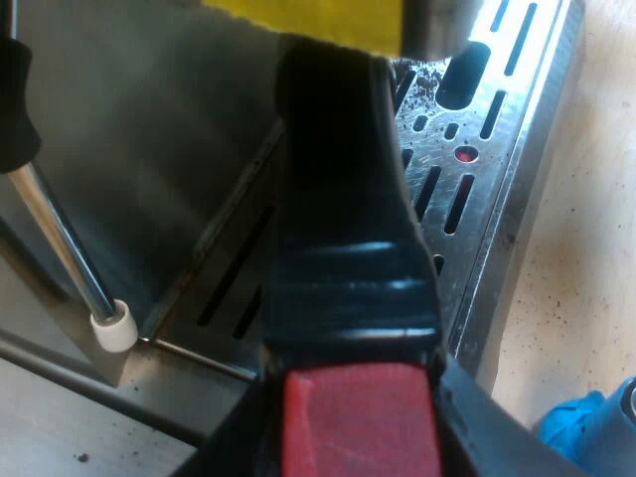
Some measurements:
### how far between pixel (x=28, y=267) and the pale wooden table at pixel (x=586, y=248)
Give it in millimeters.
269 millimeters

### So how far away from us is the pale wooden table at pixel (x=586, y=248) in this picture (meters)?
0.32 meters

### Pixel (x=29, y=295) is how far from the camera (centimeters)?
20 centimeters

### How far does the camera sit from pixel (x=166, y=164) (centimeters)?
22 centimeters

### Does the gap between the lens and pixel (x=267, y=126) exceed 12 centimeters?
yes

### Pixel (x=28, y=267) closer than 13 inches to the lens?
yes

